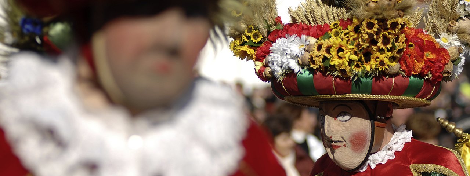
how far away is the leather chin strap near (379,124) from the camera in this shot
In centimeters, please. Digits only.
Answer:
213.4
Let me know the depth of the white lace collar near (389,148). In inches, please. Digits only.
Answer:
85.4
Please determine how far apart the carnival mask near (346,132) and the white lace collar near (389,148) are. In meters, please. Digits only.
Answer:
0.149
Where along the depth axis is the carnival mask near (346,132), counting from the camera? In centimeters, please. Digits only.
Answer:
210.9
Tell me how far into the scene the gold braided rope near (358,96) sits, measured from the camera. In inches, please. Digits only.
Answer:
80.5
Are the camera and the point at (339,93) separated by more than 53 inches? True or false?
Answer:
True.
